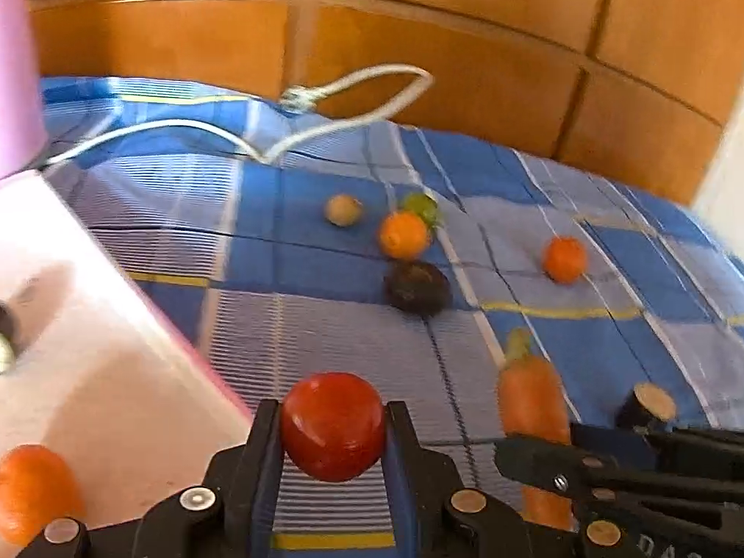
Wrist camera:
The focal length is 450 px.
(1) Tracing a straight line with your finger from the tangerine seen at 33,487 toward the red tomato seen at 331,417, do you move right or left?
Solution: right
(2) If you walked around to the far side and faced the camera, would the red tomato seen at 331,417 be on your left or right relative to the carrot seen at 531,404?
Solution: right
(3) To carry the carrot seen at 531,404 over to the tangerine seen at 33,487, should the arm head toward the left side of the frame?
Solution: yes
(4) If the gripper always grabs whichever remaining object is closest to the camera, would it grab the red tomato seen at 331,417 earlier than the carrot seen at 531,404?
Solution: yes
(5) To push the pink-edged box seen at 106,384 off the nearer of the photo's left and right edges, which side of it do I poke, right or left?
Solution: right
